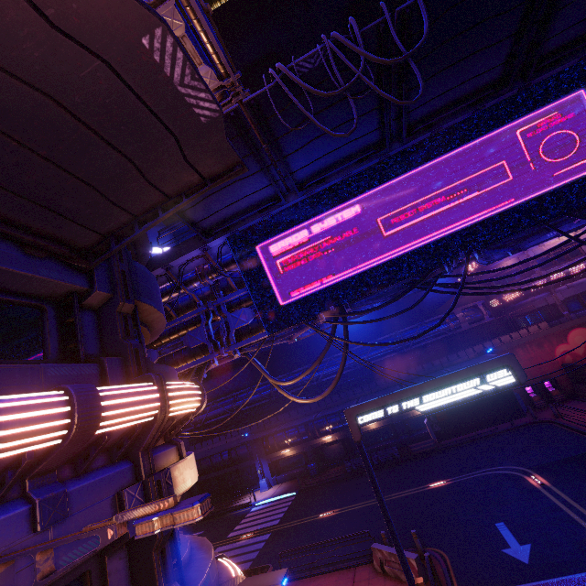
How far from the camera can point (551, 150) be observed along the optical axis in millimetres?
9758

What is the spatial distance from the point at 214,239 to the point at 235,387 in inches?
1229

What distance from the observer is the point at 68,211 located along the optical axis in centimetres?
541

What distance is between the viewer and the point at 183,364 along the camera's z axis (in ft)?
44.5

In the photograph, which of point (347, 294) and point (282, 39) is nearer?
point (347, 294)

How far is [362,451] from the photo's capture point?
9.17 metres

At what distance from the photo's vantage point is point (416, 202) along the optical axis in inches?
417

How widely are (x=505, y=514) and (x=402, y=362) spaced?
17166 millimetres

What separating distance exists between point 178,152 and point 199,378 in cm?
1084

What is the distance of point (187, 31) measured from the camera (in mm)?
13242

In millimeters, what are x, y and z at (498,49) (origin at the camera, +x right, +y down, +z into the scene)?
(6320, -7474, 9008)

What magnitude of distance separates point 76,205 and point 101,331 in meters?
2.84

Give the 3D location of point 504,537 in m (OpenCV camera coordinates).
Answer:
(9.09, 10.51, 12.62)

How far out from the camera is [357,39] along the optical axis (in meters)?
6.85

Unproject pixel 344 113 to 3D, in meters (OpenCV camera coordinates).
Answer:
(1.65, -5.69, 9.32)

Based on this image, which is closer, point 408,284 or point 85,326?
point 85,326

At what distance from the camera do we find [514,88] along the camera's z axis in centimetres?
1004

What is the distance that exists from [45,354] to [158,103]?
5051 millimetres

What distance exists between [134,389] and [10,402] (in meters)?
1.89

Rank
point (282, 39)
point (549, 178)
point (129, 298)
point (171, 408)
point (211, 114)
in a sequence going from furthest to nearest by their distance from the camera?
point (282, 39), point (549, 178), point (129, 298), point (171, 408), point (211, 114)

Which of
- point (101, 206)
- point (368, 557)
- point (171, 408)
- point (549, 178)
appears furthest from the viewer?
point (368, 557)

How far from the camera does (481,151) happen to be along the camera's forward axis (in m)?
10.1

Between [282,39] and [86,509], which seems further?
[282,39]
